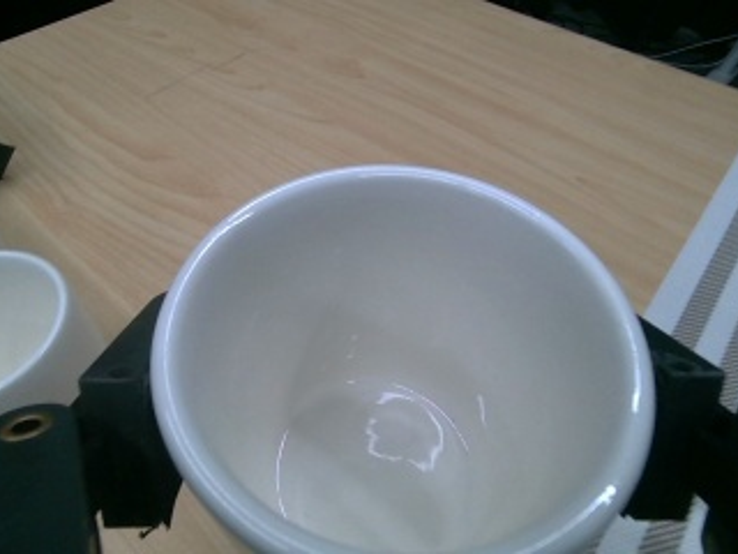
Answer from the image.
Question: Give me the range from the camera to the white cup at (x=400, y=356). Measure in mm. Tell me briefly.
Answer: About 111 millimeters.

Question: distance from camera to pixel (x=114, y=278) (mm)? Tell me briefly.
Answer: Roughly 251 millimeters.

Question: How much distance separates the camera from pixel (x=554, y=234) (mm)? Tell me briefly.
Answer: Roughly 84 millimeters from the viewpoint.

